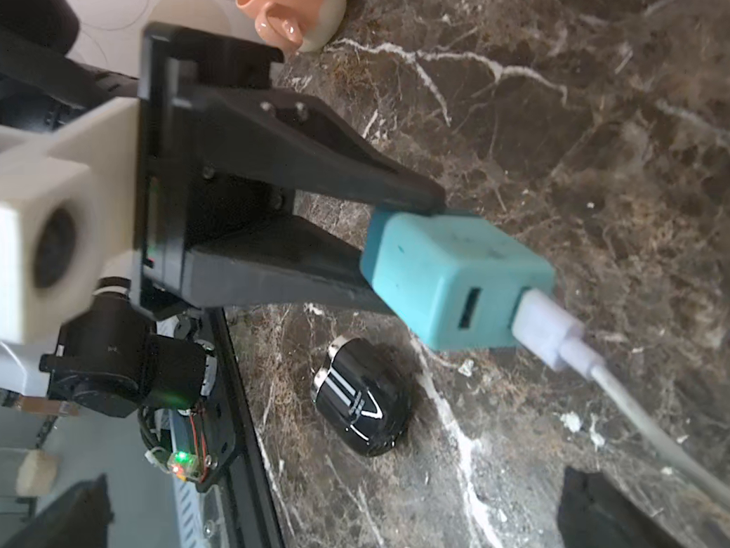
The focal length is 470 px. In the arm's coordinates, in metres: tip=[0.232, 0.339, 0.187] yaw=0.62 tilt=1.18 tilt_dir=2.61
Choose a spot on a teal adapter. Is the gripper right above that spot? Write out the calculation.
Teal adapter: at (448, 270)
Going straight down, the gripper lands at: (628, 525)
Error right in the picture ≈ 0.020 m, ignoring height (the point only appears left of the landing spot because of the viewpoint)
Error up in the picture ≈ 0.049 m
Picture right, in the arm's axes = (cos(yaw), sin(yaw)) = (cos(0.62), sin(0.62)) = (0.814, 0.581)
Picture up, in the arm's axes = (-sin(yaw), cos(yaw)) = (-0.581, 0.814)
Move = error right × picture right + error up × picture up = 0.020 × (0.814, 0.581) + 0.049 × (-0.581, 0.814) = (-0.012, 0.052) m
New position = tip + move = (0.232, 0.339) + (-0.012, 0.052) = (0.220, 0.391) m
Length of the move = √((-0.012)² + 0.052²) = 0.053 m
Lined up (within 0.02 m)? 0.053 ≥ 0.02, so no
